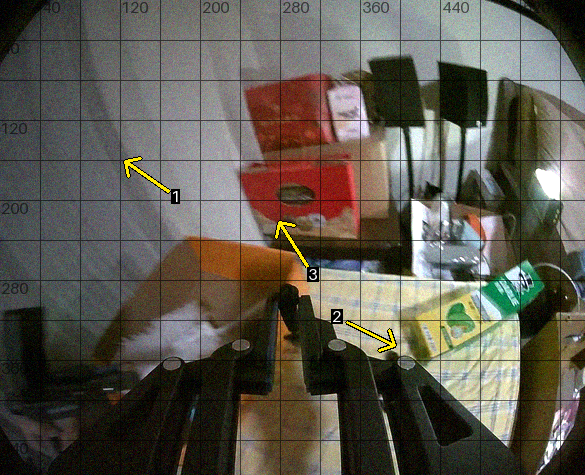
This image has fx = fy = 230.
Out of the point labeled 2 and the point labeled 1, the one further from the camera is the point labeled 1.
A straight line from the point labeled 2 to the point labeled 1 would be 0.517 metres long.
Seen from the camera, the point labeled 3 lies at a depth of 0.720 metres.
